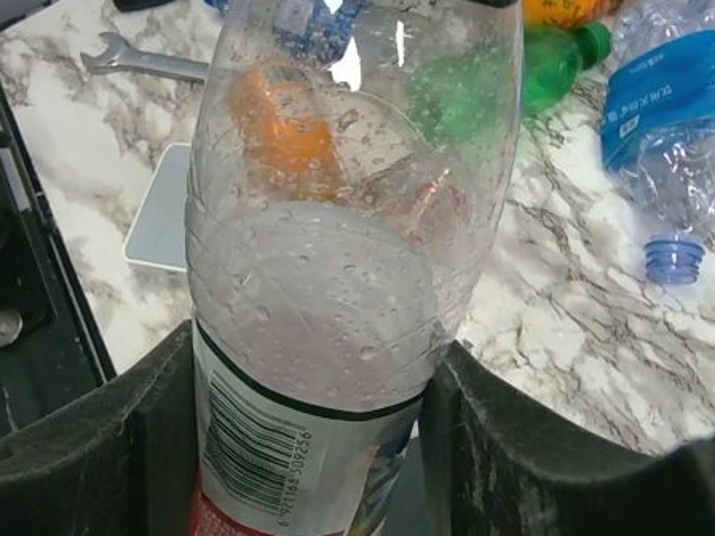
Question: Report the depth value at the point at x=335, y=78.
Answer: 9.3 cm.

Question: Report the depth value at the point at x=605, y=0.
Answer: 45.9 cm.

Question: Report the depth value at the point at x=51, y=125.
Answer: 53.7 cm.

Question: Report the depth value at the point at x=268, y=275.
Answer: 10.1 cm.

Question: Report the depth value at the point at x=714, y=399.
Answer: 36.5 cm.

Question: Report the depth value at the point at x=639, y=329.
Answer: 38.8 cm.

